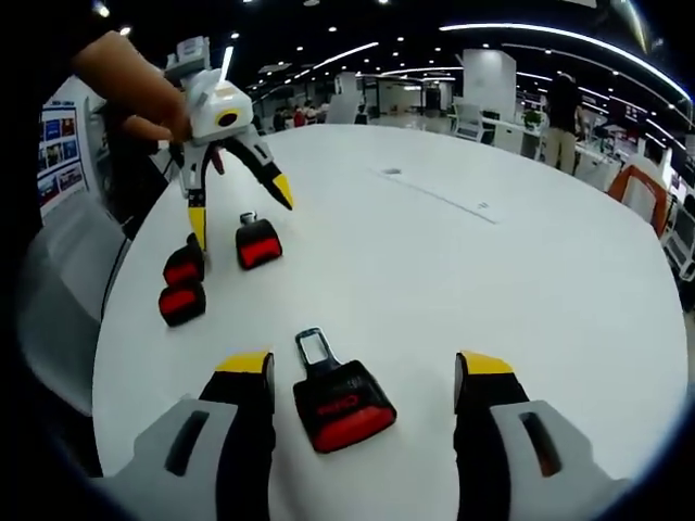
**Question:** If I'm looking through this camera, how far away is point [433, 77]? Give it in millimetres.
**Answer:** 4482 millimetres

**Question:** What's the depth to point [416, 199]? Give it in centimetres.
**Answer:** 35.0 centimetres

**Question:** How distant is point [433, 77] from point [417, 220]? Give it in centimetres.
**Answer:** 659.8 centimetres

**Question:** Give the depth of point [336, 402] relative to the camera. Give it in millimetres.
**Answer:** 103 millimetres

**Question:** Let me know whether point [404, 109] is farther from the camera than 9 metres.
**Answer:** No

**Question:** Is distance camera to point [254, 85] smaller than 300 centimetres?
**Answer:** No

